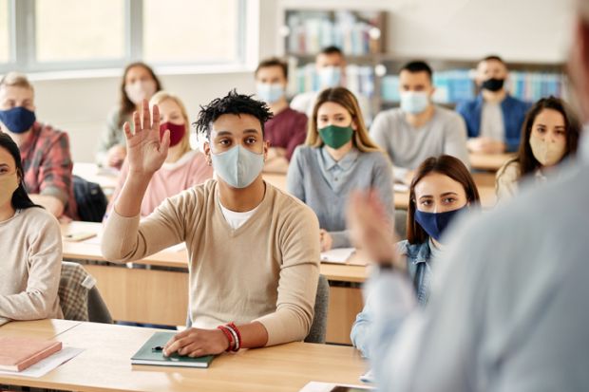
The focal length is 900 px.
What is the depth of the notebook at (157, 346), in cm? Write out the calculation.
Edges: (133, 355), (213, 359)
Real span ≈ 21.6 cm
Span in the image = √((213 − 133)² + (359 − 355)²) = 80 px
Depth = focal length × real span ÷ span in the image = 900 × 21.6 ÷ 80 = 243.0 cm
